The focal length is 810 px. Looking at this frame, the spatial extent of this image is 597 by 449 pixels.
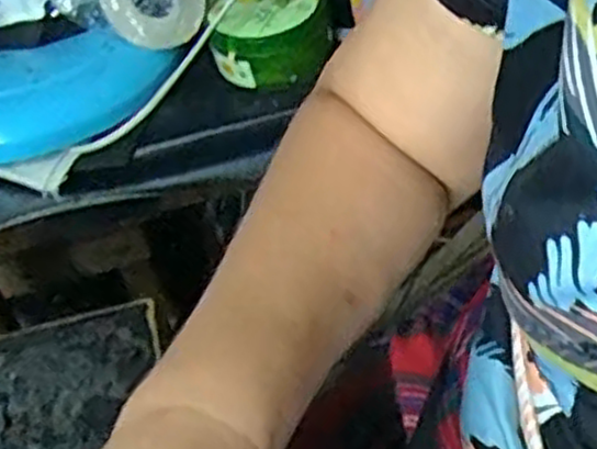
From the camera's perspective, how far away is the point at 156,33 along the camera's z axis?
2.221 feet

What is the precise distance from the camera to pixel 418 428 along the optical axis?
1.524ft

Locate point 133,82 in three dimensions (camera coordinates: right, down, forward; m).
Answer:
(-0.133, -0.115, 0.673)

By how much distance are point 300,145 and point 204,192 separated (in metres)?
0.337

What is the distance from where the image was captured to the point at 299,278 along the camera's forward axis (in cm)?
30.2

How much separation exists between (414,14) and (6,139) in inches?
17.47

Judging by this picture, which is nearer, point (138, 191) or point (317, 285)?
point (317, 285)

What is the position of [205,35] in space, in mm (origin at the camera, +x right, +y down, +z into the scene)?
(-73, -150, 650)

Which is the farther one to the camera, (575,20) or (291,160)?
(291,160)

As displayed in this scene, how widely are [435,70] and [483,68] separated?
2.4 cm

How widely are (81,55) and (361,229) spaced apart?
43.5cm

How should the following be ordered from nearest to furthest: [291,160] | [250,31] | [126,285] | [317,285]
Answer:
[317,285] < [291,160] < [250,31] < [126,285]

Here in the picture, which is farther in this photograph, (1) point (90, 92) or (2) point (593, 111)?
(1) point (90, 92)

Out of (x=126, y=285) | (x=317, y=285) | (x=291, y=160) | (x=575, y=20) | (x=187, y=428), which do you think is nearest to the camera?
(x=575, y=20)

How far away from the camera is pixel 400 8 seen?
318 mm

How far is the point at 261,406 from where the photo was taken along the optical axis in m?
0.258

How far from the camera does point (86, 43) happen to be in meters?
0.692

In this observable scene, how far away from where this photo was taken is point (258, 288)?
0.979ft

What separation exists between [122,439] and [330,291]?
93mm

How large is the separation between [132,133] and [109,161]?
0.029 m

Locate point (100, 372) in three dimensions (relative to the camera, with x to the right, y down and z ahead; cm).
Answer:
(-8.4, 6.3, 35.8)

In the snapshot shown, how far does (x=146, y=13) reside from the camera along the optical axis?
66.8 cm

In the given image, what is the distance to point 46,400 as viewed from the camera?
1.156 ft
